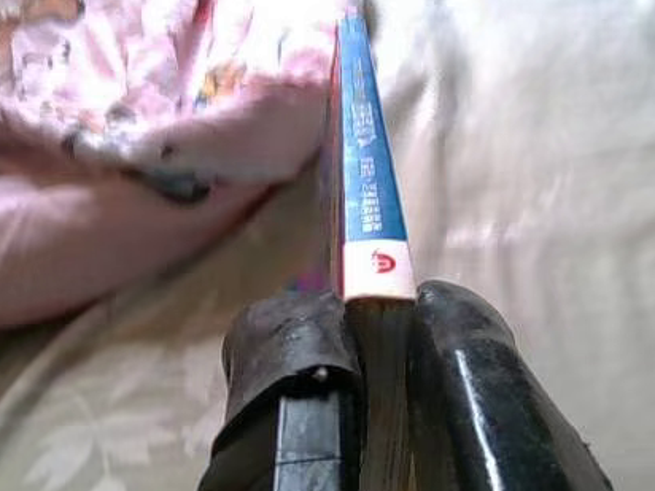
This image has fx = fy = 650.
Looking at this photo, what's the depth of pixel (x=228, y=463)? Report lengths in centimeters. Round it. Answer in JSON.
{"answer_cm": 6}

Find the distance between pixel (x=204, y=185) and the camera. Report lengths in centimeters. Round it. Answer in JSON.
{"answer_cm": 37}

Quick one: pixel (x=471, y=181) or pixel (x=531, y=307), which is farther out from the camera? Answer in JSON.
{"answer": "pixel (x=471, y=181)"}

Can you tell me which is farther away, pixel (x=407, y=123) or pixel (x=204, y=340)? Answer in JSON.
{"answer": "pixel (x=407, y=123)"}

Please estimate how far pixel (x=531, y=307) lies from pixel (x=471, y=181). Report lengths in centimeters. Round it. Answer in JSON.
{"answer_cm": 11}

distance from camera to pixel (x=259, y=318)? Report lengths in centimeters. Round it. Answer in JSON.
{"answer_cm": 8}

